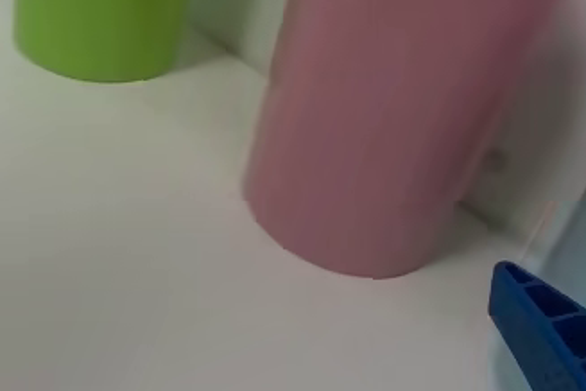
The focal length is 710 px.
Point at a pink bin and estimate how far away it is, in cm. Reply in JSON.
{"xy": [398, 40], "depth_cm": 37.2}
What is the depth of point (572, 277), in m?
0.355
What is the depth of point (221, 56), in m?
0.679
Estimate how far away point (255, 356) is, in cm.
39.0
